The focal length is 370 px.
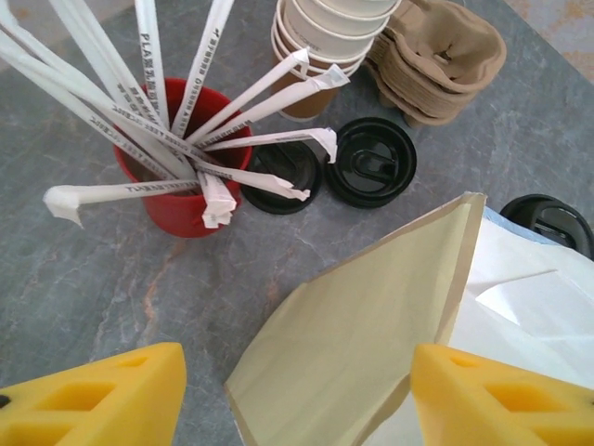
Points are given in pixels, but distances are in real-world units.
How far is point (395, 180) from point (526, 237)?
265mm

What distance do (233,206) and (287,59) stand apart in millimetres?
114

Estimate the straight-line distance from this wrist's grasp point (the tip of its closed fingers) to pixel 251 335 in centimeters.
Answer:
25.9

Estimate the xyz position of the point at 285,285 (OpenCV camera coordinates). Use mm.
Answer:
(-7, 61, 361)

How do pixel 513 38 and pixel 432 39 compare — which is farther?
pixel 513 38

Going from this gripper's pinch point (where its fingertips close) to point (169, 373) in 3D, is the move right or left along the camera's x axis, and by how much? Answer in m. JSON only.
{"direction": "left", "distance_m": 0.029}

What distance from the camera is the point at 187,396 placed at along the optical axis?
31.6 cm

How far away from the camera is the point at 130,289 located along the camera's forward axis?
0.330m

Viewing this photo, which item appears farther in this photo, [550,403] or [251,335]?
[251,335]

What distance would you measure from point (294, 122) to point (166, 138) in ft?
0.598

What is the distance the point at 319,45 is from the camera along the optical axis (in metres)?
0.288

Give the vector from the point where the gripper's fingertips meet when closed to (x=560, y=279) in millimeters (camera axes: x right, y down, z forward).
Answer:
(91, -16, 31)

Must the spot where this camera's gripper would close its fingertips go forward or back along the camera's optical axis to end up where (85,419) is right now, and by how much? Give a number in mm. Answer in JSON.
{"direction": "back", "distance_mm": 36}

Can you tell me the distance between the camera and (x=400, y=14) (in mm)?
365

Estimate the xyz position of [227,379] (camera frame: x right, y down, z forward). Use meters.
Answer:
(-0.055, 0.132, 0.308)

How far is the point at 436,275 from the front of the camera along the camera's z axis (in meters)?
0.111

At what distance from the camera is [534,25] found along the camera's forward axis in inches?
23.27

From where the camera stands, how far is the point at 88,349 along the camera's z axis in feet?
1.017

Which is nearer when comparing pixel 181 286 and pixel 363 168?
pixel 181 286

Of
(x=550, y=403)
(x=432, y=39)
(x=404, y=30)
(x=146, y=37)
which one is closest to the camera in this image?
(x=550, y=403)

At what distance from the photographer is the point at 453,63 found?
1.319 feet

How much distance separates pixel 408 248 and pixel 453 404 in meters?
0.075

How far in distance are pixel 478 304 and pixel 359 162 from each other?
0.805 ft

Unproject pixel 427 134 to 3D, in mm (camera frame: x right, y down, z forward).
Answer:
(166, -110, 449)

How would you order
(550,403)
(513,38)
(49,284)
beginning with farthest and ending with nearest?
(513,38), (49,284), (550,403)

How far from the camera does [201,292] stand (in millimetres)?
343

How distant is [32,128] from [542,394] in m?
0.432
